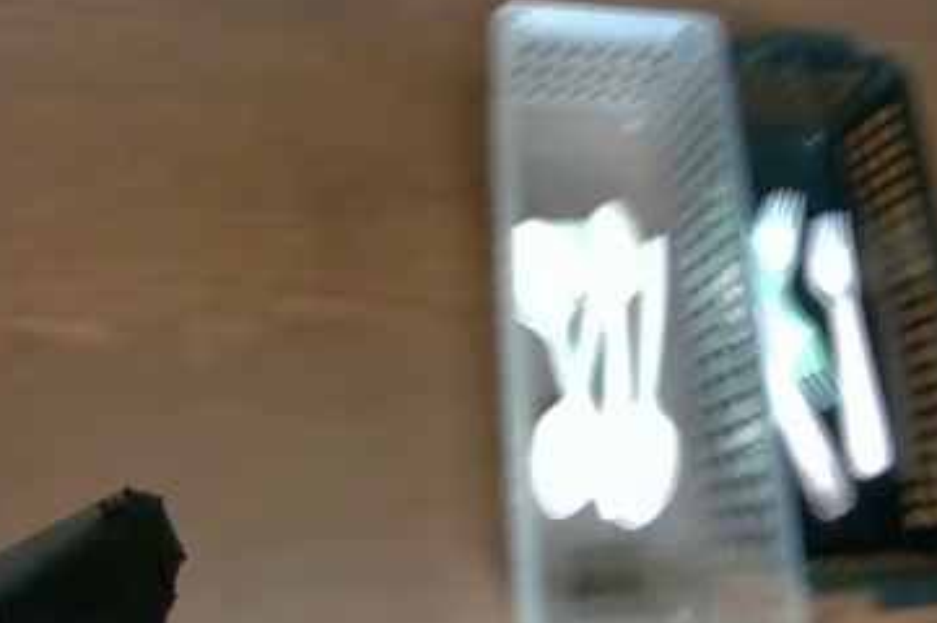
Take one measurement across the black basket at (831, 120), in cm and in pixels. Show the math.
Real size ≈ 30.8 cm
Opposite edges: (830, 37), (913, 599)
Size in the image = sqrt((913 - 830)^2 + (599 - 37)^2) = 568 px
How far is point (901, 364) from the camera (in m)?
0.490
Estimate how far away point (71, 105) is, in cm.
46.9
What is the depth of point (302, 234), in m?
0.473
